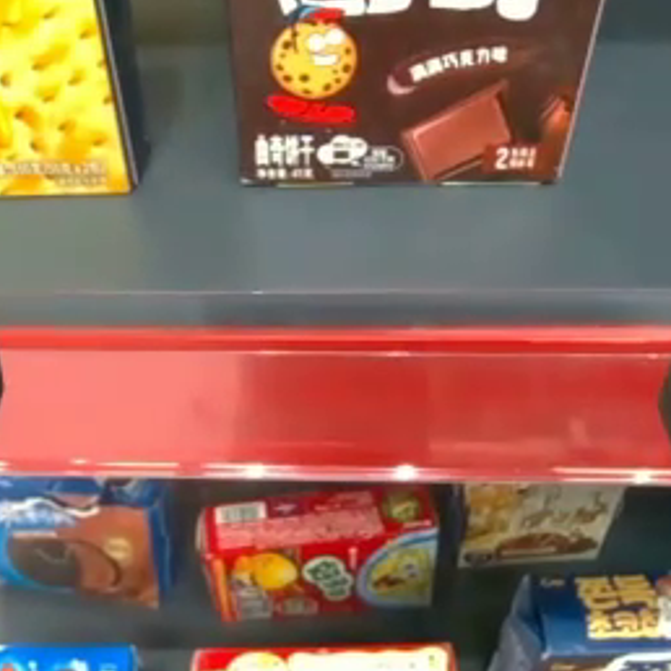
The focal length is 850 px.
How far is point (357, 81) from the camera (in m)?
0.205
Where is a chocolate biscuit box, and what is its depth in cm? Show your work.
Pixel: (409, 45)
Endpoints: (232, 65), (586, 65)
Size in pixels = 586 − 232 = 354 px
Physical size ≈ 8.5 cm
Depth = focal length × physical size ÷ size in pixels = 850 × 8.5 ÷ 354 = 20.4 cm
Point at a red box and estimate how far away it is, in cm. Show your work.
Pixel: (318, 552)
Endpoints: (205, 561), (436, 544)
Size in pixels = √((436 − 205)² + (561 − 544)²) = 232 px
Physical size ≈ 13.7 cm
Depth = focal length × physical size ÷ size in pixels = 850 × 13.7 ÷ 232 = 50.2 cm
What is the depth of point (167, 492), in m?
0.519
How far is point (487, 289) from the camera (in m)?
0.201
